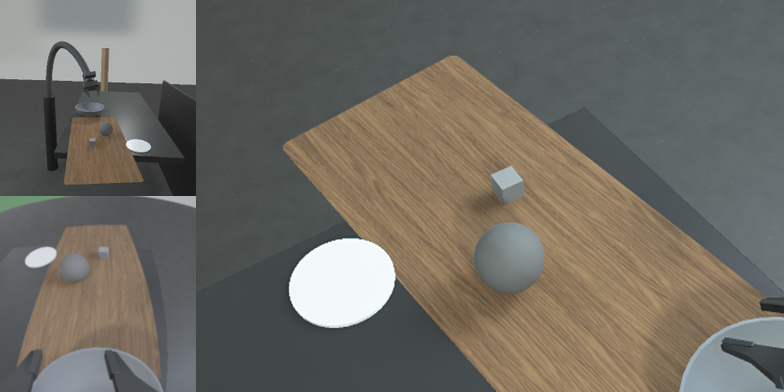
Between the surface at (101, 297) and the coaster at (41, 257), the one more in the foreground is the surface at (101, 297).
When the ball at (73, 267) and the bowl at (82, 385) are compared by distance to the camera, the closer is the bowl.
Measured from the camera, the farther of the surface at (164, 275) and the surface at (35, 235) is the surface at (35, 235).
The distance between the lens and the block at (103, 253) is fourteen inches.
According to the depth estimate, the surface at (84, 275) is twelve inches from the camera.
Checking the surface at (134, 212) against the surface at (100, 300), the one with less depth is the surface at (100, 300).
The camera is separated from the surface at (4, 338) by nine inches.
